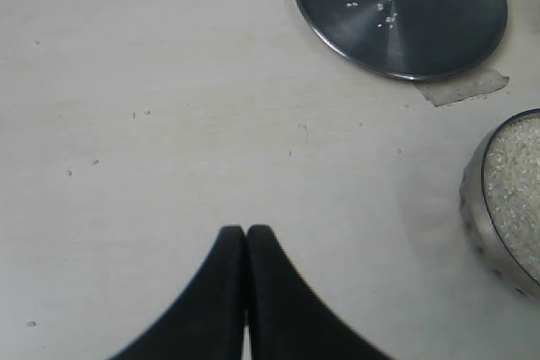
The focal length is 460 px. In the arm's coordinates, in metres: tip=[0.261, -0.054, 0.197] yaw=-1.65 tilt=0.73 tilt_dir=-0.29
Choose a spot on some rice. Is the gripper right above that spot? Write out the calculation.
Rice: at (512, 163)
Where the gripper would land: (185, 290)
Offset right in the picture ≈ 0.218 m
Offset up in the picture ≈ 0.085 m
Picture right, in the arm's axes = (cos(yaw), sin(yaw)) = (cos(-1.65), sin(-1.65)) = (-0.079, -0.997)
Picture up, in the arm's axes = (-sin(yaw), cos(yaw)) = (0.997, -0.079)
Move = offset right × picture right + offset up × picture up = 0.218 × (-0.079, -0.997) + 0.085 × (0.997, -0.079) = (0.068, -0.224) m
Goal = tip + move = (0.261, -0.054) + (0.068, -0.224) = (0.329, -0.278) m
Distance to move = √(0.068² + (-0.224)²) = 0.234 m
Lined up (within 0.02 m)? 0.234 ≥ 0.02, so no
